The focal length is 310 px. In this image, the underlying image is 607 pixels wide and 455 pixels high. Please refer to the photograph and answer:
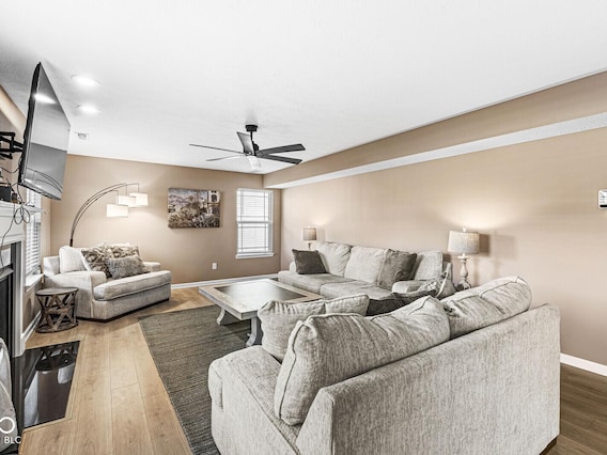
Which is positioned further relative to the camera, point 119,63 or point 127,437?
point 119,63

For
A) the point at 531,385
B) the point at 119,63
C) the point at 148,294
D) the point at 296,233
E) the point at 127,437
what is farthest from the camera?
the point at 296,233

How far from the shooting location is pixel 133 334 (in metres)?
3.55

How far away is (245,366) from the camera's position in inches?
58.6

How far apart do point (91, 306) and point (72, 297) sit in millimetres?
239

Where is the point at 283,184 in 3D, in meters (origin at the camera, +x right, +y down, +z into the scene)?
(-0.42, -0.90, 6.53)

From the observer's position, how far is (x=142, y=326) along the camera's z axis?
381 centimetres

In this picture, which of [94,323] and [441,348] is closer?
[441,348]

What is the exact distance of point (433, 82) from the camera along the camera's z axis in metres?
2.54

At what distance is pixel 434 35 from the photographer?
1.92 meters

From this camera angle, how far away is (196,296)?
5.29 metres

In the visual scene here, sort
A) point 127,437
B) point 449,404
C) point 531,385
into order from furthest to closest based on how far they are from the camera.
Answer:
point 127,437 → point 531,385 → point 449,404

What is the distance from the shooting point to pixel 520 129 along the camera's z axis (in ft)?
9.22

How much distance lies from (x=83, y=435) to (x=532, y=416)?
2524 millimetres

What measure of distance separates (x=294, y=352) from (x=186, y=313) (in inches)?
145

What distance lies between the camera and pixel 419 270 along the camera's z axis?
13.0ft

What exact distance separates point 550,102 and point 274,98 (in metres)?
2.34

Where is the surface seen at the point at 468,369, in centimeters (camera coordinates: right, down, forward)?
(66, 57, 126)

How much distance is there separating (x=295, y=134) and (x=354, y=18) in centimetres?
222

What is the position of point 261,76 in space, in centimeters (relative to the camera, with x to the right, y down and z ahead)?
(-33, -118, 243)

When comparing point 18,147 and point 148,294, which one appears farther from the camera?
point 148,294

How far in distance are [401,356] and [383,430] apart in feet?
0.86

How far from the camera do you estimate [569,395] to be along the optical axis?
7.82 feet
